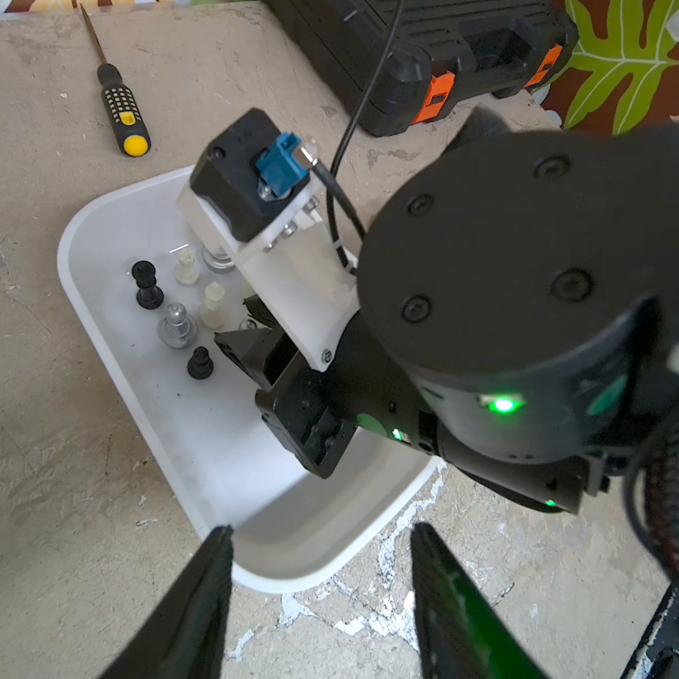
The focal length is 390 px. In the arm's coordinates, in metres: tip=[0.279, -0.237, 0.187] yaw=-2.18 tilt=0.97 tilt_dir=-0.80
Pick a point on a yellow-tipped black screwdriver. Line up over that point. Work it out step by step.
Yellow-tipped black screwdriver: at (130, 130)
Where the gripper would land: (252, 544)
Error right in the picture: about -0.124 m
Error up in the picture: about 0.278 m
Picture right, in the arm's axes = (cos(yaw), sin(yaw)) = (cos(-2.18), sin(-2.18)) = (-0.572, -0.820)
Picture up, in the arm's axes = (-sin(yaw), cos(yaw)) = (0.820, -0.572)
Move = error right * picture right + error up * picture up = -0.124 * (-0.572, -0.820) + 0.278 * (0.820, -0.572) = (0.299, -0.057) m
Target = tip + move = (0.279, -0.237) + (0.299, -0.057) = (0.578, -0.294) m
Distance to move = sqrt(0.299^2 + (-0.057)^2) = 0.304 m
Lined up before the move (within 0.02 m)? 0.304 >= 0.02, so no
